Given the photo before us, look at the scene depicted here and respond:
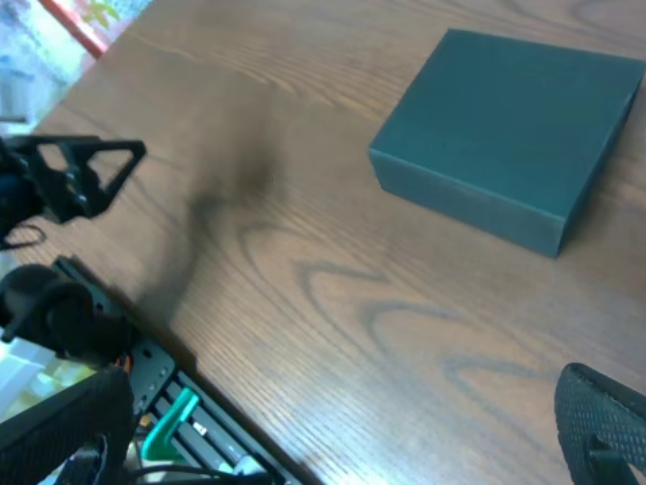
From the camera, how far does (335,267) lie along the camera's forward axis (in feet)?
1.64

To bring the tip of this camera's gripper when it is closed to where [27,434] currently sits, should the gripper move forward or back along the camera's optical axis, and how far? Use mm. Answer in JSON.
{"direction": "back", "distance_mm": 27}

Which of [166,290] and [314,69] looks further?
[314,69]

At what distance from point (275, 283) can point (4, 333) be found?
259mm

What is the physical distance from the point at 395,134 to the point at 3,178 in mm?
353

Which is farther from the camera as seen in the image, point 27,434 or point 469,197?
point 469,197

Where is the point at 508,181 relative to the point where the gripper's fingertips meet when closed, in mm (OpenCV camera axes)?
(161, -89, 286)

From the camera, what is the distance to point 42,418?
72mm

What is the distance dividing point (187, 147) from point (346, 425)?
1.557 ft

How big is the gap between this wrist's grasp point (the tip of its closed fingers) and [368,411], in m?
0.35

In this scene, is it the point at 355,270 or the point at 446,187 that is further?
the point at 355,270

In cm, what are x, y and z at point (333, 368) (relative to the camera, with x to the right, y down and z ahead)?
(1.1, 13.0, 45.1)

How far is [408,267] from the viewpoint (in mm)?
468

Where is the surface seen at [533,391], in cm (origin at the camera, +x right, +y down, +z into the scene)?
(18.5, 13.1, 37.6)

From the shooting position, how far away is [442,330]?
1.400ft

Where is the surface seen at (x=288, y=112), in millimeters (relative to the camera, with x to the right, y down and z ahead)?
(-49, -188, 635)

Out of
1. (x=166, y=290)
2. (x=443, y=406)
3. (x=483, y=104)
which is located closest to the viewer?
(x=443, y=406)

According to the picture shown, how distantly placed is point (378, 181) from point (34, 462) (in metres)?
0.46

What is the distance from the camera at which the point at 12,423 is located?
70 millimetres

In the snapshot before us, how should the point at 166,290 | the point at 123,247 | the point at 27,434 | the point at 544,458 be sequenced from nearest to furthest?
1. the point at 27,434
2. the point at 544,458
3. the point at 166,290
4. the point at 123,247

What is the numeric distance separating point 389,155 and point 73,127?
0.67 metres

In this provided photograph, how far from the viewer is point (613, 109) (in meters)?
0.37

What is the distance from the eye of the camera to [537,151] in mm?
382

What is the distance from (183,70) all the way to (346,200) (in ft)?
1.46

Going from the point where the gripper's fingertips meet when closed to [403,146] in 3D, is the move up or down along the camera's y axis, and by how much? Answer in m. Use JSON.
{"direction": "up", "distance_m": 0.131}

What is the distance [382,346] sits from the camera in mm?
441

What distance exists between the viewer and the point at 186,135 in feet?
2.28
